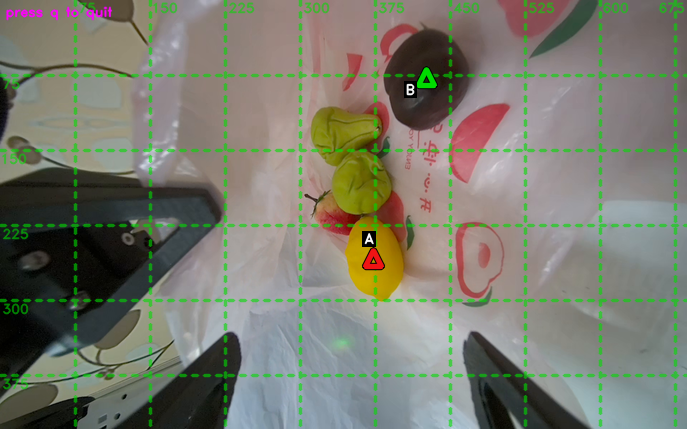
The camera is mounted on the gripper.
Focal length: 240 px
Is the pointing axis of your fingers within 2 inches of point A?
no
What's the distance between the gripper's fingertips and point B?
about 6.5 inches
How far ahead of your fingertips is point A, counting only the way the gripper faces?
about 5.7 inches
